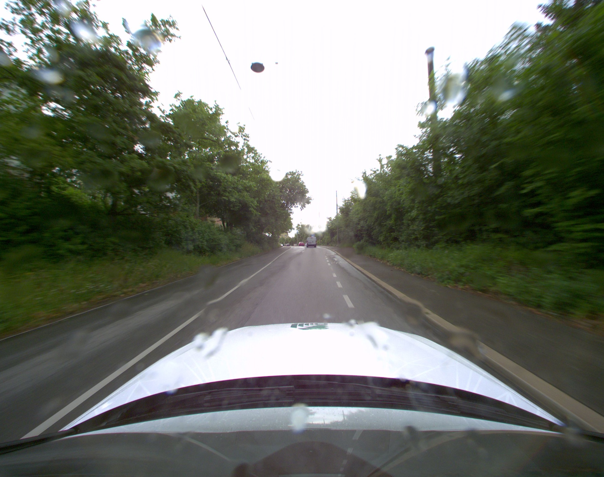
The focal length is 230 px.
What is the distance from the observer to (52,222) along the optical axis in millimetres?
7250

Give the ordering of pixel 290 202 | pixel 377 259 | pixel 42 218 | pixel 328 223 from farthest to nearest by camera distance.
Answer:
pixel 328 223 → pixel 290 202 → pixel 377 259 → pixel 42 218

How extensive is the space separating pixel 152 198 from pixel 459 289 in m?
10.4

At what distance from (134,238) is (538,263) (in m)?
14.2

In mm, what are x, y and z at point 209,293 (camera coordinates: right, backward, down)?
(-3024, -7090, 1731)

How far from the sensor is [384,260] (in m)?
12.7

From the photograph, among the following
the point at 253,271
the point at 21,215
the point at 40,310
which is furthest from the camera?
the point at 253,271

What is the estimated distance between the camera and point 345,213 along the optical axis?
1114 inches

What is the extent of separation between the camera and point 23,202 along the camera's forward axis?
652 centimetres

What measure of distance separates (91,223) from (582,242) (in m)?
13.8

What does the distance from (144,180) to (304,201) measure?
118ft

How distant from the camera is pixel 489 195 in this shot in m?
5.95

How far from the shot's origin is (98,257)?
335 inches

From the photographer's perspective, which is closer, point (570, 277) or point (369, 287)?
point (570, 277)

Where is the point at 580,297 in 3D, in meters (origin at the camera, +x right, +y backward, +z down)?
(4.30, -3.54, 0.93)

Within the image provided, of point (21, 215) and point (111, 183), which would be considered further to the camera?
point (111, 183)

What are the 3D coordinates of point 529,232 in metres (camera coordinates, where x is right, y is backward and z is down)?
(5.16, -5.23, -0.10)

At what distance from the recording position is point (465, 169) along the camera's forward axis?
6432mm

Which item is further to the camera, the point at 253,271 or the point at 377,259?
the point at 377,259

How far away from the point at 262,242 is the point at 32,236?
25.3 m

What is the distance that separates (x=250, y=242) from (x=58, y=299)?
25.8 meters

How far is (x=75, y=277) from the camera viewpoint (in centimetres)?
695

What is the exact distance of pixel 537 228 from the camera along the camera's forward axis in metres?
5.42
